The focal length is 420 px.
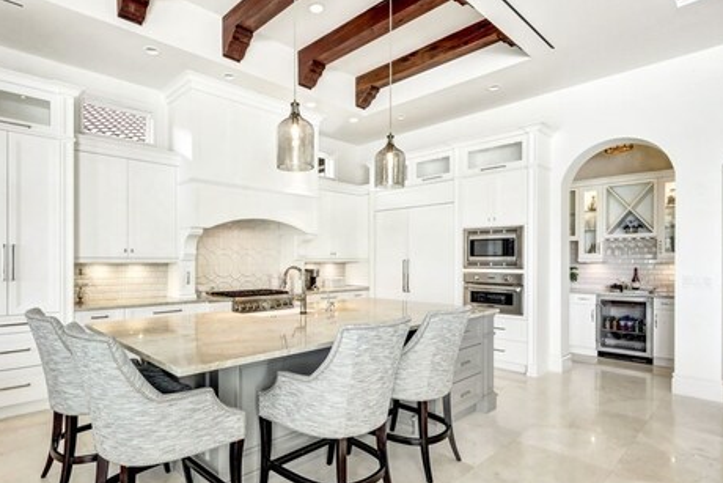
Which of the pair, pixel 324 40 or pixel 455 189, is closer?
pixel 324 40

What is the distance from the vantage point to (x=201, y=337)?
209cm

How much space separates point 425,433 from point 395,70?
3.91 metres

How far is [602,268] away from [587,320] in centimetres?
109

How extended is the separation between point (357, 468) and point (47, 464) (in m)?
1.79

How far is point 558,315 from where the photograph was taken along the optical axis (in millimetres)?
4964

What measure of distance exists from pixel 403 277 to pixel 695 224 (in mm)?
3023

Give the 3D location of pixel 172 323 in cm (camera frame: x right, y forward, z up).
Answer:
(-120, 254, -52)

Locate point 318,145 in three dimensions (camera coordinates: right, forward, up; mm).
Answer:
(-656, 6145, 1350)

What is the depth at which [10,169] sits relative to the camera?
308cm

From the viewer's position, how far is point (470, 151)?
208 inches

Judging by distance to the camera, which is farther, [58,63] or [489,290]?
[489,290]

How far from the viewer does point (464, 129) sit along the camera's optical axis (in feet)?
19.3

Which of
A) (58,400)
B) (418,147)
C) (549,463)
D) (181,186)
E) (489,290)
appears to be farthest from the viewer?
(418,147)

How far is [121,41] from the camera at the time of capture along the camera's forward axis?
349 cm

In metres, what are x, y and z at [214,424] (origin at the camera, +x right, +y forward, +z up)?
(-0.62, 1.68, -0.77)

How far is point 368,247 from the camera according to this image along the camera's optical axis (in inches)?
250

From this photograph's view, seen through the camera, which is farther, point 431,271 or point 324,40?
point 431,271

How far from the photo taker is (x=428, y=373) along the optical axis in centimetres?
237

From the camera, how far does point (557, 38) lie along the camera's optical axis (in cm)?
397

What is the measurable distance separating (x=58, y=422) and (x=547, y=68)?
5.00m

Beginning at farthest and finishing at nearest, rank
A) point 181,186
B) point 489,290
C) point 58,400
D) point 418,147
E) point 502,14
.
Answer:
point 418,147 > point 489,290 > point 181,186 > point 502,14 > point 58,400

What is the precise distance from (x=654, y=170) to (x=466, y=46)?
139 inches
